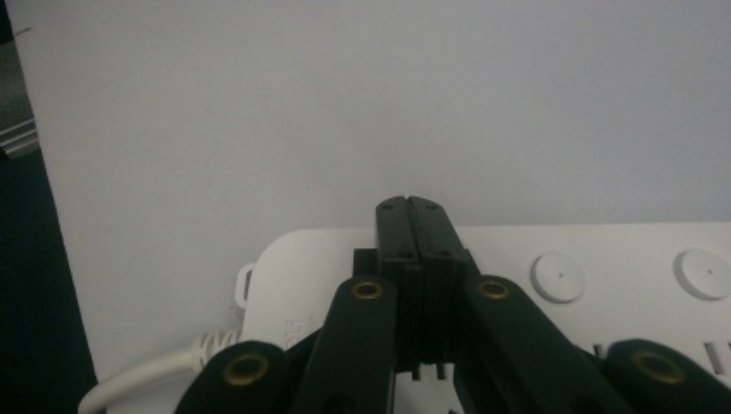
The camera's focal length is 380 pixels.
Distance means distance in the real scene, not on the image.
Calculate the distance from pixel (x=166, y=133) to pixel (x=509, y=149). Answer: 15.8 cm
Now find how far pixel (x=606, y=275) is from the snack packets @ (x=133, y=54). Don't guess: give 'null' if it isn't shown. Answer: null
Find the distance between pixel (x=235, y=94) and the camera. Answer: 18.4 cm
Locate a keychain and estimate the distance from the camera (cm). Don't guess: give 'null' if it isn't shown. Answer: null
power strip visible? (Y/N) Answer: Y
